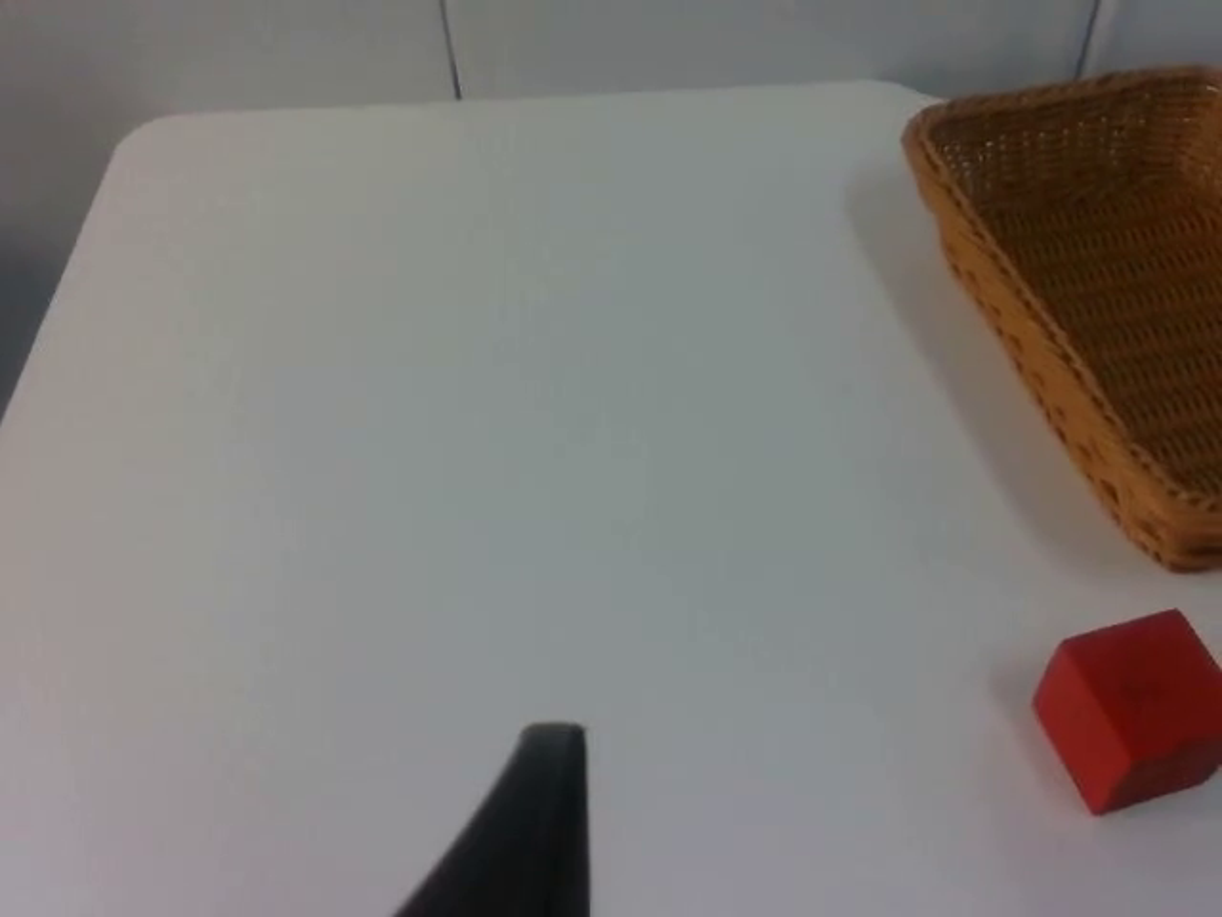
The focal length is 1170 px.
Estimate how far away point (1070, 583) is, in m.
0.500
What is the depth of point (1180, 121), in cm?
63.7
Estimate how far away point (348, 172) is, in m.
0.708
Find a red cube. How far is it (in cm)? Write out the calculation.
Pixel: (1133, 709)
Edge pixels: (1109, 628), (1160, 796)
Apparent size = √((1160 − 1109)² + (796 − 628)²) = 176 px
Actual size ≈ 6.3 cm
Depth = focal length × actual size / apparent size = 1170 × 6.3 / 176 = 41.9 cm
